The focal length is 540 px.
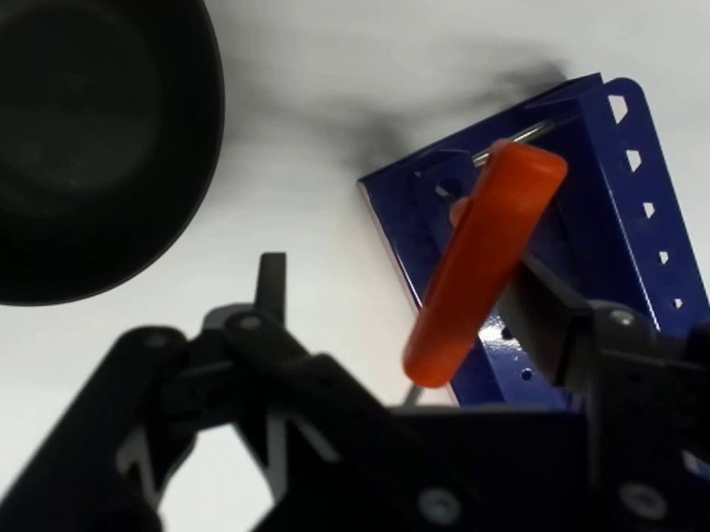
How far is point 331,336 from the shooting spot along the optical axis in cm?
33.1

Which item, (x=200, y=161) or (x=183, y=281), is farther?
(x=183, y=281)

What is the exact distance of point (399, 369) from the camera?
1.113 feet

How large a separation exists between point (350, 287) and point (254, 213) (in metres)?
0.07

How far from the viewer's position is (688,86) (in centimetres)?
32.7

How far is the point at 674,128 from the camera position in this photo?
1.082 feet

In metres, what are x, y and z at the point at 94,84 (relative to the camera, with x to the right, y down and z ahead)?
(-0.144, -0.101, 0.291)

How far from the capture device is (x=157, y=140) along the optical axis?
0.974 ft

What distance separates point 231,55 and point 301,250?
117mm

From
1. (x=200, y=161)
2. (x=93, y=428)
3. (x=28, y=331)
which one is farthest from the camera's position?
(x=28, y=331)

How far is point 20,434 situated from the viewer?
322 mm

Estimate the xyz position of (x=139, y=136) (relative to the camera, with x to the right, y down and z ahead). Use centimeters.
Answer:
(-12.2, -7.3, 29.8)

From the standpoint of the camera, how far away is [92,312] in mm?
315

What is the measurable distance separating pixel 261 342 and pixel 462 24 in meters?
0.26

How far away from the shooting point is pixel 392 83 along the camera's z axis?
31.1cm

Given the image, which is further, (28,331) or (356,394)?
(28,331)

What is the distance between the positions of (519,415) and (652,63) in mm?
302

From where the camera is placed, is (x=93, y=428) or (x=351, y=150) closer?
(x=93, y=428)

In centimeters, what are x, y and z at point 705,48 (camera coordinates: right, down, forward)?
(19.7, -12.3, 32.4)

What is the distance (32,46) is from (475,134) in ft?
0.80

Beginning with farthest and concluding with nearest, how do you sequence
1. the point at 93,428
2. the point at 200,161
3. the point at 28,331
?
the point at 28,331 → the point at 200,161 → the point at 93,428

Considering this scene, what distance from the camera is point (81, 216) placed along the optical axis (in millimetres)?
295

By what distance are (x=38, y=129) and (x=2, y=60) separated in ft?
0.13
